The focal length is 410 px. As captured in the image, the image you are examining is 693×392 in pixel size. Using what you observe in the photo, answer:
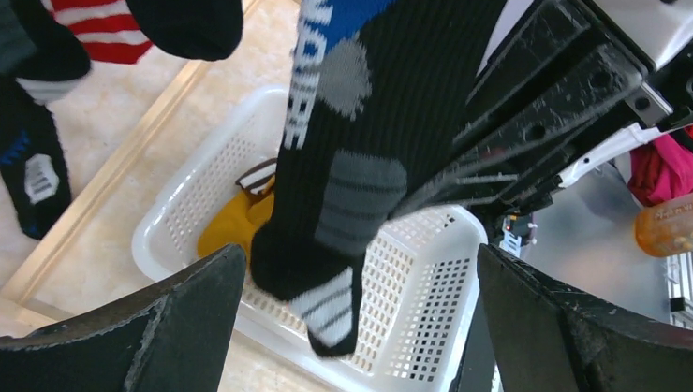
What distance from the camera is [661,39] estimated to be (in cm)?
16.3

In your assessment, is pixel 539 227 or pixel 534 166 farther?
pixel 539 227

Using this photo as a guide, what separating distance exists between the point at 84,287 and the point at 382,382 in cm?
34.2

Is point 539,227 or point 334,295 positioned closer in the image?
point 334,295

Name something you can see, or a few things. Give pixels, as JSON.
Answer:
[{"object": "red-and-white striped sock", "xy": [87, 7]}]

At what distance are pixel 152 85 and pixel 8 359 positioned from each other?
1.812ft

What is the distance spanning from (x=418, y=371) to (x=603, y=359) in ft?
1.383

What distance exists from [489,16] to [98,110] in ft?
1.643

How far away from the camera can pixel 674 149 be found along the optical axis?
789 millimetres

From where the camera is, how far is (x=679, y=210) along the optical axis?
0.740 m

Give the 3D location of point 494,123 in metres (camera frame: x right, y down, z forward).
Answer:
(0.072, -0.035, 0.194)

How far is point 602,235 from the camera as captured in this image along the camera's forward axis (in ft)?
2.549

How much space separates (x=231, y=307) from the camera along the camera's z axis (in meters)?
0.137

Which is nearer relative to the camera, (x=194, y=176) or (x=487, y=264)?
(x=487, y=264)

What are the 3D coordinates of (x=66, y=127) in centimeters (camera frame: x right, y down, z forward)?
(-32.1, -7.9, 47.3)

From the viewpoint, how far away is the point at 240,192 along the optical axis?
1.634ft

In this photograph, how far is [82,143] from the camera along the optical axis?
47.3 centimetres

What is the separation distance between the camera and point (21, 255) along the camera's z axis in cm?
40.8
